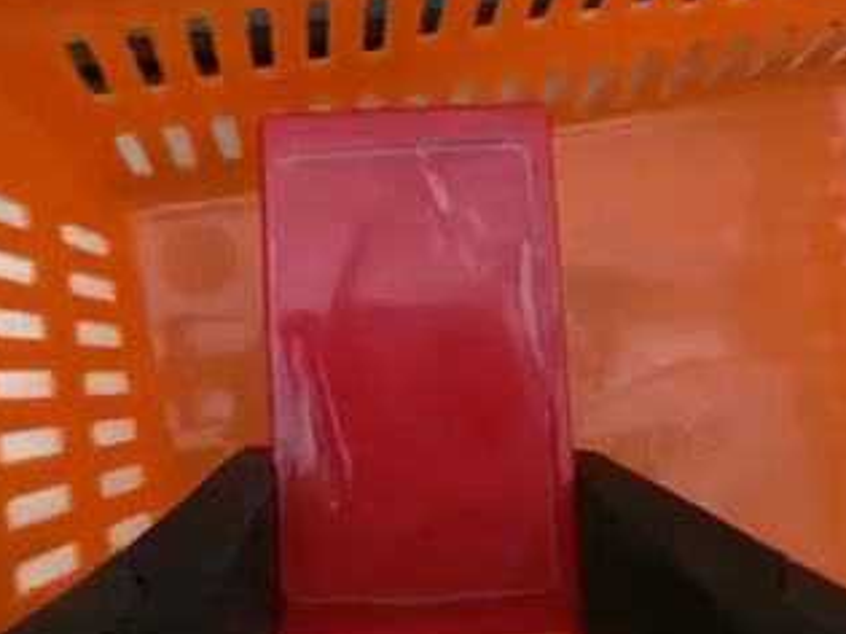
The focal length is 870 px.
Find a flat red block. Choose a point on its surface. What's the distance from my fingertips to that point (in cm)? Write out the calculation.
Where the fingertips would meet: pixel (418, 481), depth ≈ 11.0 cm
Flat red block: pixel (414, 374), depth ≈ 9.4 cm
Forward = object depth - fingertip depth = 9.4 - 11.0 = -1.6 cm
Right of the fingertips ≈ -0.2 cm
Down from the fingertips ≈ -1.4 cm
Straight-line distance = √(forward² + right² + down²) = √((-1.6)² + (-0.2)² + (-1.4)²) = 2.1 cm
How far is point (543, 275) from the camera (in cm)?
9.6
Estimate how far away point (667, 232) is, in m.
0.143
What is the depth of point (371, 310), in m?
0.095
